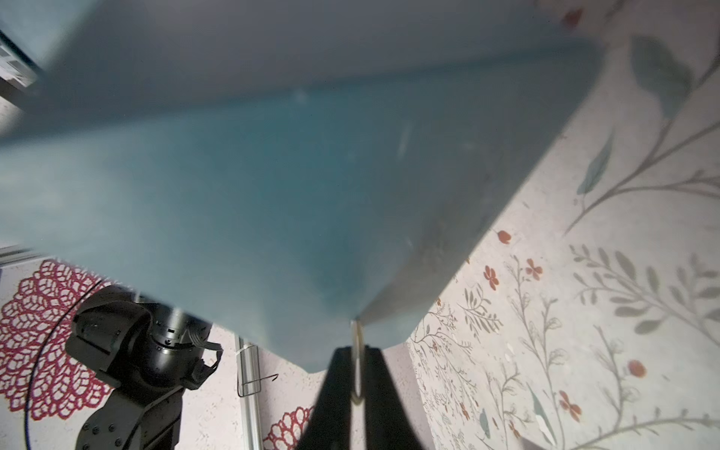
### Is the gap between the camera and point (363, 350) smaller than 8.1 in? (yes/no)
yes

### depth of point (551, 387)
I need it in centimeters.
The depth is 16.0 cm.

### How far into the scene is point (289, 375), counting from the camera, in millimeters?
Approximately 599 mm.

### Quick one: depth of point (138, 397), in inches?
10.2 in from the camera.

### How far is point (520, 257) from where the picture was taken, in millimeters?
About 162 mm.

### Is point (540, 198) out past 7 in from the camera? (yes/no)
no

